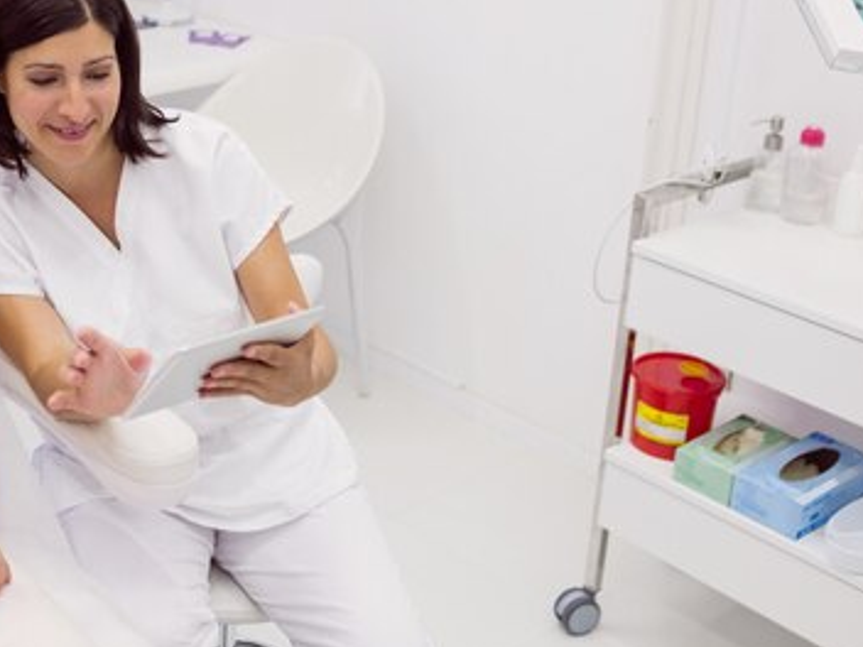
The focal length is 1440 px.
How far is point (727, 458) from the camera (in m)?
2.09
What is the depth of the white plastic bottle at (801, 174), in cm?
217.6
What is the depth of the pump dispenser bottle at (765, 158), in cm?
222.3
